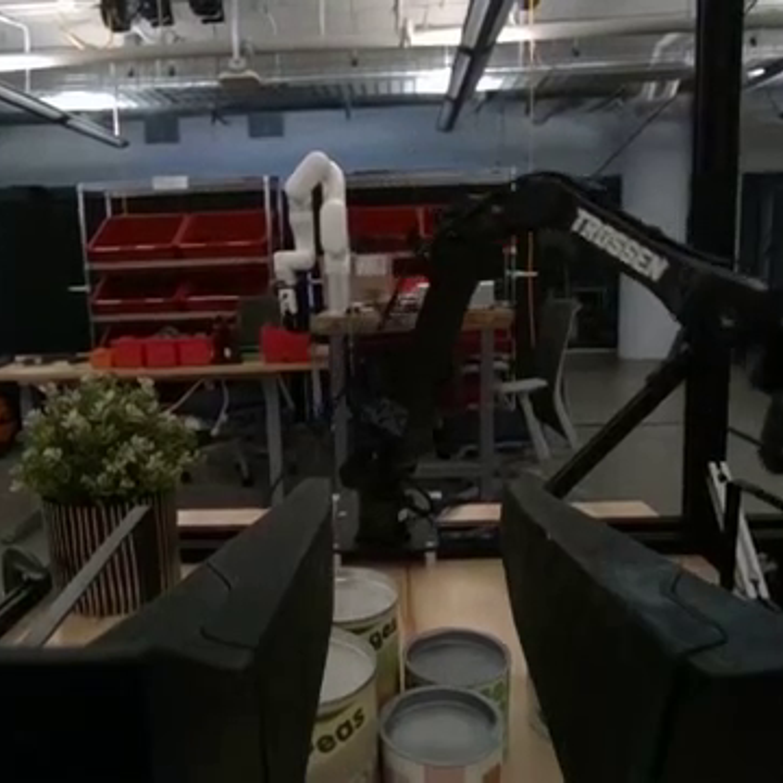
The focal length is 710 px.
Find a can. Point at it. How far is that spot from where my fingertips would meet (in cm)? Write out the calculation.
Where the fingertips would meet: at (433, 522), depth ≈ 11.0 cm
Can: at (442, 725), depth ≈ 38.9 cm
Ahead = object depth − fingertip depth = 38.9 − 11.0 = 27.9 cm
Right of the fingertips ≈ 3.1 cm
Down from the fingertips ≈ 16.2 cm
Total distance = √(ahead² + right² + down²) = √(27.9² + 3.1² + 16.2²) = 32.4 cm
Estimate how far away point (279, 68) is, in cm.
469.4
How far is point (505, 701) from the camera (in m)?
0.420
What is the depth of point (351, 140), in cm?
515.2
